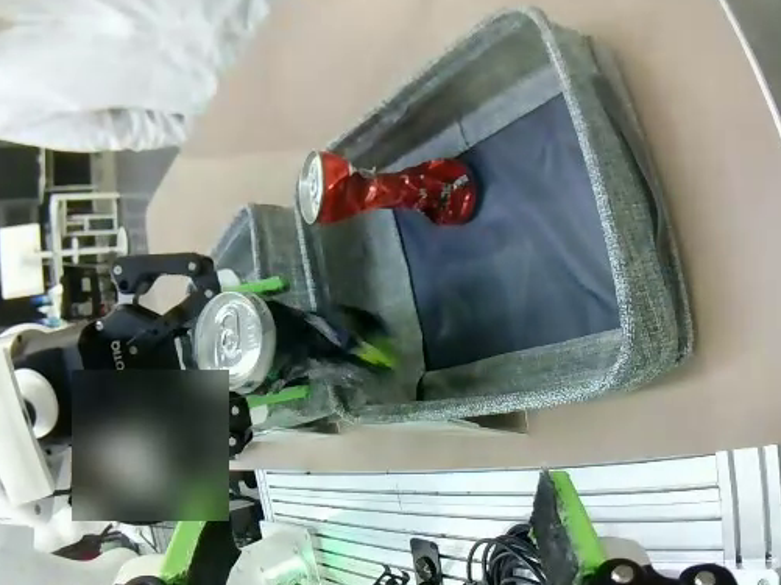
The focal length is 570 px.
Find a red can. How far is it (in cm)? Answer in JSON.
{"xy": [390, 189], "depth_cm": 38.7}
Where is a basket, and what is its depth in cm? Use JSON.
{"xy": [616, 159], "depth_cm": 27.0}
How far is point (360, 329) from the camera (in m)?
0.510
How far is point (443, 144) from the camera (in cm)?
43.1
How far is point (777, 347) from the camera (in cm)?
25.5
